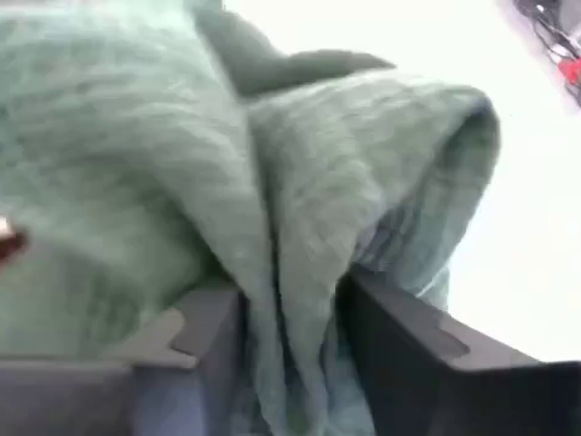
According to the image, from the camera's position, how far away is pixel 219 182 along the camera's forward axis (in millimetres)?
87

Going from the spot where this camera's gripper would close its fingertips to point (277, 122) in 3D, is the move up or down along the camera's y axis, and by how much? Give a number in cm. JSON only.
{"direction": "up", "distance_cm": 4.5}

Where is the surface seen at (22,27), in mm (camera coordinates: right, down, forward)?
(-60, -43, 83)

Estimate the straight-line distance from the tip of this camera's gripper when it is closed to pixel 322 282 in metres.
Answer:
0.028

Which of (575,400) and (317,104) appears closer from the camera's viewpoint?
(575,400)

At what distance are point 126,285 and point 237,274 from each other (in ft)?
0.100

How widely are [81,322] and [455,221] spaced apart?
0.103 m

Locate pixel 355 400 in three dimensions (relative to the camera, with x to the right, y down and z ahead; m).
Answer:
(0.015, 0.043, 0.093)

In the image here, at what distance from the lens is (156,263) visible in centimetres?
9.2

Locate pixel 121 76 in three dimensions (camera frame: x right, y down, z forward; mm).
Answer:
(-39, -32, 87)

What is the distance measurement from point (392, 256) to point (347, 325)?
0.022 meters

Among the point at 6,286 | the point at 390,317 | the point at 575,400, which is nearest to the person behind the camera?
the point at 575,400

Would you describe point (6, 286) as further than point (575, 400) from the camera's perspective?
Yes

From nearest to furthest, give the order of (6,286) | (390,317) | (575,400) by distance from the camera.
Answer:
(575,400) < (390,317) < (6,286)

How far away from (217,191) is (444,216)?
0.059 metres

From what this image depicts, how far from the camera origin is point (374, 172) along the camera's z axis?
0.299 ft

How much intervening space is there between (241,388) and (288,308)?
2.4 cm

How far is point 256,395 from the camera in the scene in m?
0.091

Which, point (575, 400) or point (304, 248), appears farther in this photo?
point (304, 248)

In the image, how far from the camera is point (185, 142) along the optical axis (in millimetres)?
87

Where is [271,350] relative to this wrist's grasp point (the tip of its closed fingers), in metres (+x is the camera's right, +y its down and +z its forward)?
(-0.005, 0.011, -0.021)

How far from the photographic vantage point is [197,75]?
3.99 inches

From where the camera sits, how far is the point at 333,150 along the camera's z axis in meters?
0.093

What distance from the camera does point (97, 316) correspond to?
102 mm

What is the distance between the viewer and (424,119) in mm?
95

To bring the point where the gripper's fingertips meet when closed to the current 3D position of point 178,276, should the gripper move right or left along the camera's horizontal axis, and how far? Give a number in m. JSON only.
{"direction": "left", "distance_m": 0.028}
